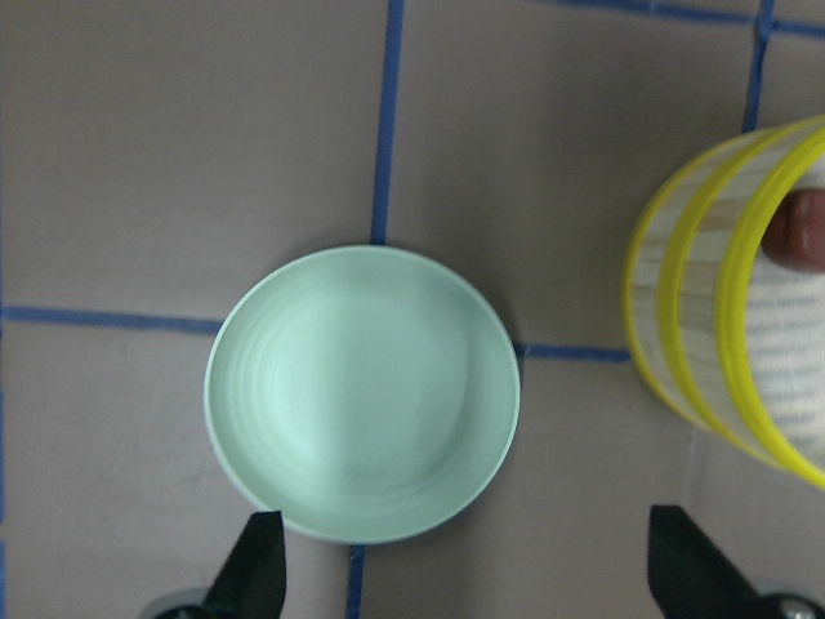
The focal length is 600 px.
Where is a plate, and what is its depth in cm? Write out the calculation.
Pixel: (362, 386)
Edge pixels: (205, 395), (518, 395)
Size in pixels = 518 − 205 = 313 px
Real size ≈ 20.1 cm
Depth = focal length × real size ÷ size in pixels = 600 × 20.1 ÷ 313 = 38.5 cm
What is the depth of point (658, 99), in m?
0.401
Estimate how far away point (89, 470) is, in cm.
39.8
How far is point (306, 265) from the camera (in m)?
0.375
